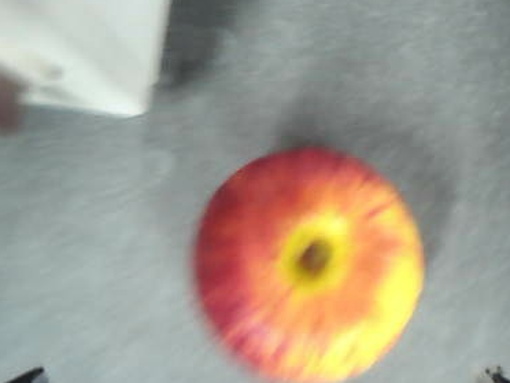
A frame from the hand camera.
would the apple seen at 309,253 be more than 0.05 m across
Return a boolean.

true

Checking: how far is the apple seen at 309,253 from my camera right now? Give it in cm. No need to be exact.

about 18 cm

